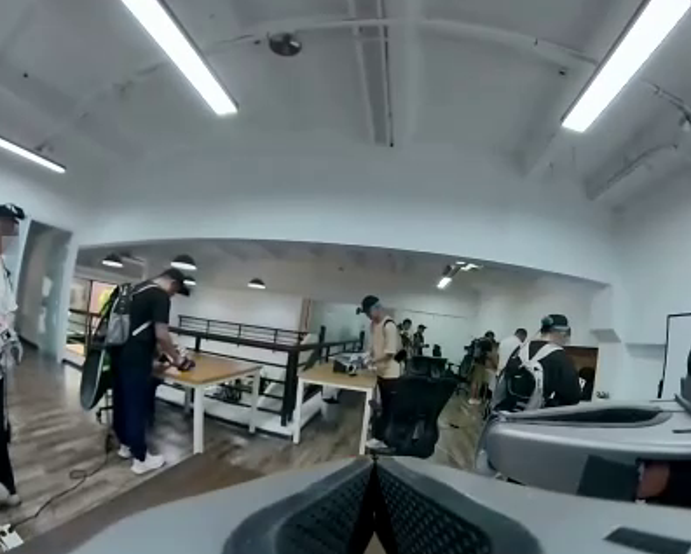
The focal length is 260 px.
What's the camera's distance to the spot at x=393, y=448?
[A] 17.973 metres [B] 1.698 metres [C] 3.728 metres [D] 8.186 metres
B
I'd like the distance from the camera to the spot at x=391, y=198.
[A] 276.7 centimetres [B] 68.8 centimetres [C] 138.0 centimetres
A
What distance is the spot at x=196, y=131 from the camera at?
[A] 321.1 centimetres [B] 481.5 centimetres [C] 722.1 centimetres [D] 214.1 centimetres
A
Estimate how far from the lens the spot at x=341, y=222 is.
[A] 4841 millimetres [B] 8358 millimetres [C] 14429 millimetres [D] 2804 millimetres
D
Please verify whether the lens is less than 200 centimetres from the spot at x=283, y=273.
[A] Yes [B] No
B
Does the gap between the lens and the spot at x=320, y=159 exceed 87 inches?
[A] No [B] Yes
B
